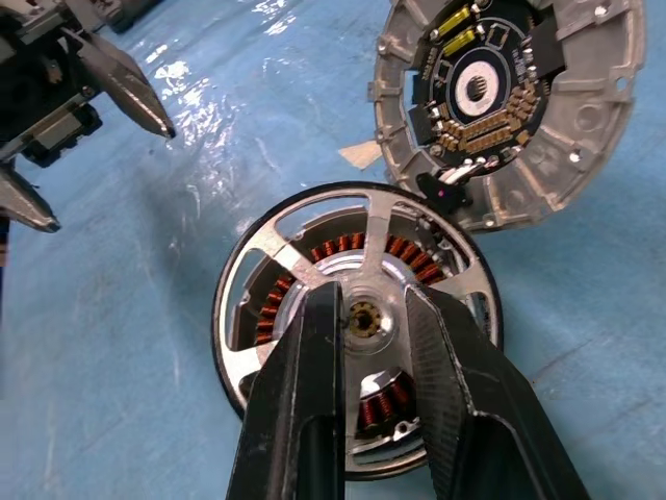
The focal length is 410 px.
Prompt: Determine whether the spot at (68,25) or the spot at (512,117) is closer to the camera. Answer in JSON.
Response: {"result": "spot at (512,117)"}

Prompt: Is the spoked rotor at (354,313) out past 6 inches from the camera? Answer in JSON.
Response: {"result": false}

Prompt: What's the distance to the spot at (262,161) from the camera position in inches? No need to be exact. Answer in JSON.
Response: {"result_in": 11}

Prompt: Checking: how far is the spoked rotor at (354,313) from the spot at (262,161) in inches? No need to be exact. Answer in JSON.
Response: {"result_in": 7}

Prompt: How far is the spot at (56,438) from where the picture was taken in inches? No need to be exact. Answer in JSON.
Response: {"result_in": 8}

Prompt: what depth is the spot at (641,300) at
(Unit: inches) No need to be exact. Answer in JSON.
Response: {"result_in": 5}

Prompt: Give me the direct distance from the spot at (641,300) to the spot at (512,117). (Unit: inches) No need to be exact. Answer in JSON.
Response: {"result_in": 3}

